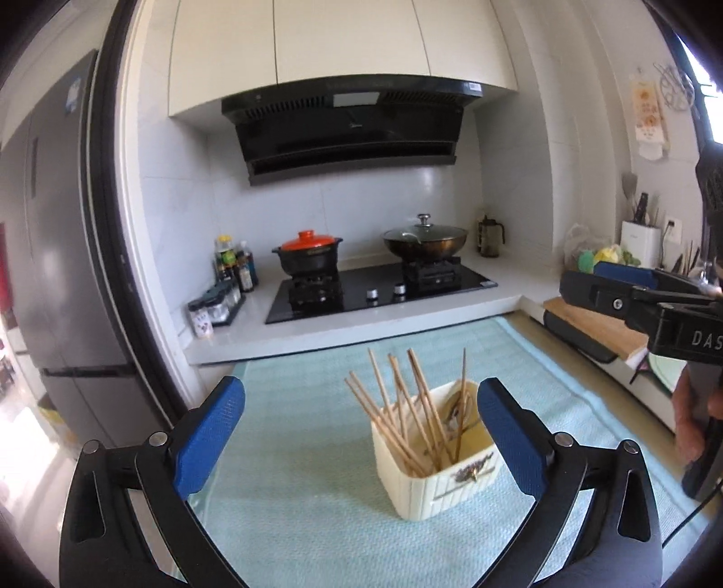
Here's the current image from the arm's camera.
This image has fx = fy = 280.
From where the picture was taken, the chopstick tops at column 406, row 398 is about 35.3 cm away.
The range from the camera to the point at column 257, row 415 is 52.3 cm.
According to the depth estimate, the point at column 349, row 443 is 44.4 cm from the camera.
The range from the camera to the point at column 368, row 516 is 30.5 cm.
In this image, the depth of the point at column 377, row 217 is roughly 122.5 cm.
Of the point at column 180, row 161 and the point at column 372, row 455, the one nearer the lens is the point at column 372, row 455.
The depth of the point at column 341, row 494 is 34.4 cm.
